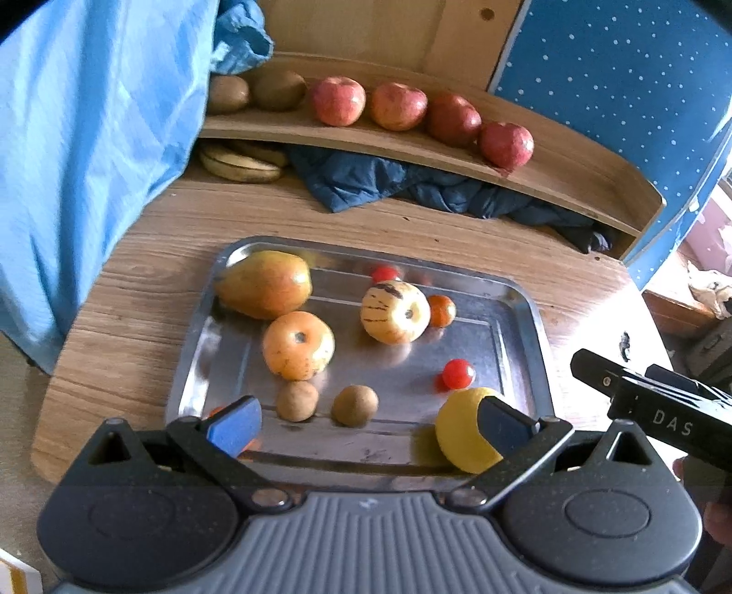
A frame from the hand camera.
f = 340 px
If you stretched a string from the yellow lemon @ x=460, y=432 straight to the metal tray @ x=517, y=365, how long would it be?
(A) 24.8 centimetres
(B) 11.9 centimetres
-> (B) 11.9 centimetres
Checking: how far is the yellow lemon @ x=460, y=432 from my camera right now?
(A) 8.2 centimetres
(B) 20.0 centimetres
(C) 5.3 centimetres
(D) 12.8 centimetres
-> (B) 20.0 centimetres
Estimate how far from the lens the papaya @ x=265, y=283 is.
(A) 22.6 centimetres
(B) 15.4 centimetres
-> (A) 22.6 centimetres
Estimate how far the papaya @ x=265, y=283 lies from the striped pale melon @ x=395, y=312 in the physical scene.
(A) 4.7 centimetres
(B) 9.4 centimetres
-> (B) 9.4 centimetres
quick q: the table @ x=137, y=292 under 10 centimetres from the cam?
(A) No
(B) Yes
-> (A) No
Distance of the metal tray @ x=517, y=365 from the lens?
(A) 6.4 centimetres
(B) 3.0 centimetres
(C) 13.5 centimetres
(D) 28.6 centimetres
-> (D) 28.6 centimetres
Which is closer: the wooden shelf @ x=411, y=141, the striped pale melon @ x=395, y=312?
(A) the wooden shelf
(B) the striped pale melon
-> (B) the striped pale melon
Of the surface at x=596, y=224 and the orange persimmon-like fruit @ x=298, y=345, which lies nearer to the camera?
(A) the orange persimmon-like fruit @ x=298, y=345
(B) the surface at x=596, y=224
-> (A) the orange persimmon-like fruit @ x=298, y=345
